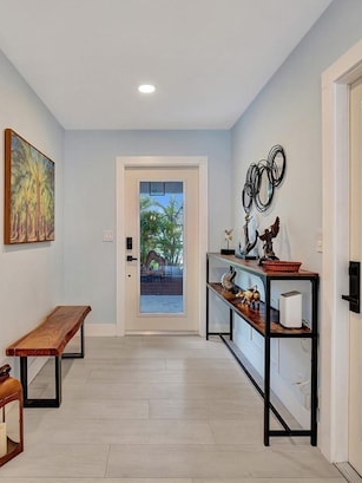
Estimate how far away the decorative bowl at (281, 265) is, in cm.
197.6
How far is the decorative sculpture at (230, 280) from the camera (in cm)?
343.8
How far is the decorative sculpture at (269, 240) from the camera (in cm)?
243.4
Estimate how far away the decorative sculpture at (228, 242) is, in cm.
365.4
